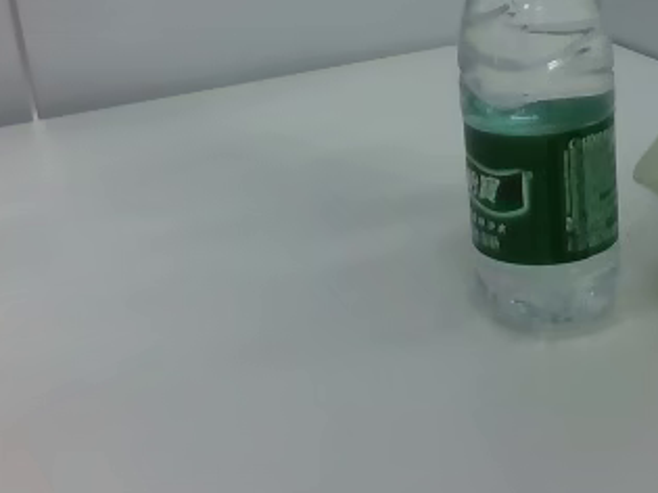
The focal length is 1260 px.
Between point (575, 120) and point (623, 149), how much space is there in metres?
0.256

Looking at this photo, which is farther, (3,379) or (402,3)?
(402,3)

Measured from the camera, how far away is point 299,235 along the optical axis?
2.076 ft

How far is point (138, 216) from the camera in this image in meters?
0.682

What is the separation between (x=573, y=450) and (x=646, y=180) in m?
0.134

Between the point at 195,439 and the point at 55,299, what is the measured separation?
156 mm

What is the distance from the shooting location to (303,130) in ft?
2.595

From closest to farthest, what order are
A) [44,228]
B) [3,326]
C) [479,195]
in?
[479,195] < [3,326] < [44,228]

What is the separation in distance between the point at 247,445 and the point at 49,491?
0.067m

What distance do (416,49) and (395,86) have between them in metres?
0.105

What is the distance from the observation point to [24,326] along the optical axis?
56.8 cm

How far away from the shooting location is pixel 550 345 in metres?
0.495

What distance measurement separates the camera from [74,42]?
875 millimetres

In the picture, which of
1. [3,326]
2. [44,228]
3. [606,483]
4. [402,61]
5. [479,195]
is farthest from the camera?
[402,61]

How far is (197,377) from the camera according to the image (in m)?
0.507

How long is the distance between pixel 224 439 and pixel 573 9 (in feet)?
0.648

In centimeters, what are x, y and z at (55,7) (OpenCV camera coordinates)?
(-18.2, -16.1, 86.1)

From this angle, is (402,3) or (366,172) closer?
(366,172)

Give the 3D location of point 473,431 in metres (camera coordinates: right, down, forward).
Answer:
(0.050, 0.064, 0.444)

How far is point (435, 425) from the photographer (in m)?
0.451

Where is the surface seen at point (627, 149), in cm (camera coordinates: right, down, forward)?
(16.7, -5.4, 69.6)

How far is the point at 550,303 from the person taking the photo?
0.485 m

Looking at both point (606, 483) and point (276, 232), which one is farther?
point (276, 232)
